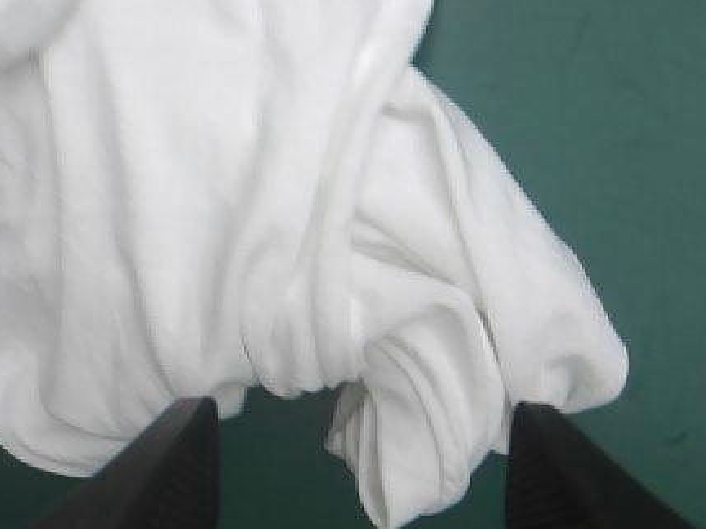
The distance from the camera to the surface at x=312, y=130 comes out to 27.1 cm.
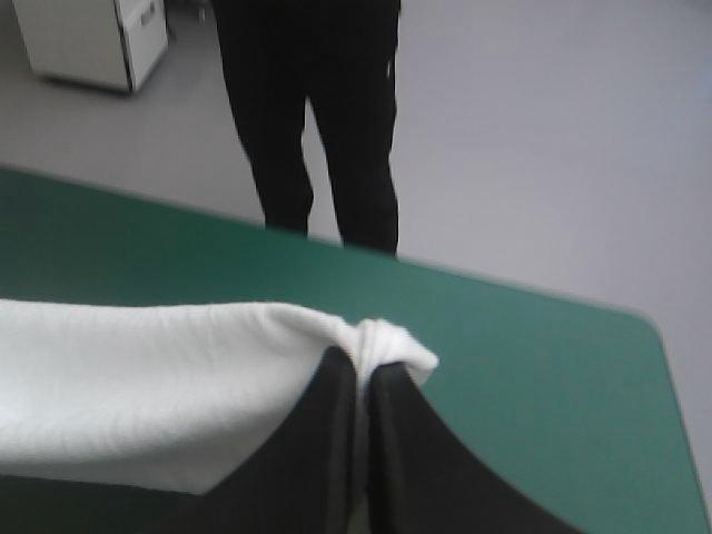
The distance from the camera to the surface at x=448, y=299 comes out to 67.1 cm.
